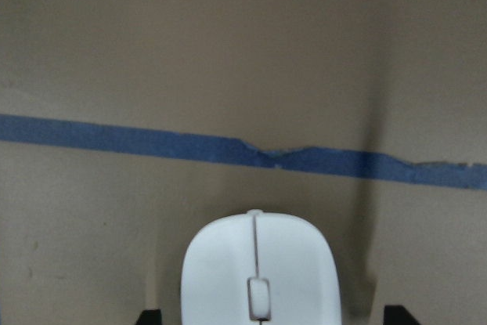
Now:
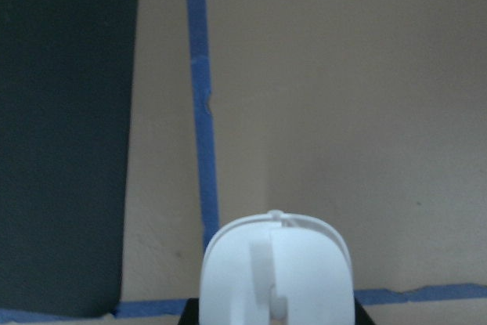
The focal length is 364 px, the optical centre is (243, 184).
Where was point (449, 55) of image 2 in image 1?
out of view
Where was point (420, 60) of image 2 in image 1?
out of view
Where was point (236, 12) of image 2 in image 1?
out of view
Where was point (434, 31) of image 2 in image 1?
out of view
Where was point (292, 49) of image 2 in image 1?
out of view
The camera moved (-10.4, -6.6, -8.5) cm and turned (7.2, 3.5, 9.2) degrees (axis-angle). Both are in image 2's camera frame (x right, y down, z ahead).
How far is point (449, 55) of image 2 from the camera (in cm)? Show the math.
Match in image 1: out of view, so can't triangulate
Estimated depth: about 20.7 cm
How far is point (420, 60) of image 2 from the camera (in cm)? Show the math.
Match in image 1: out of view, so can't triangulate
Estimated depth: about 20.6 cm
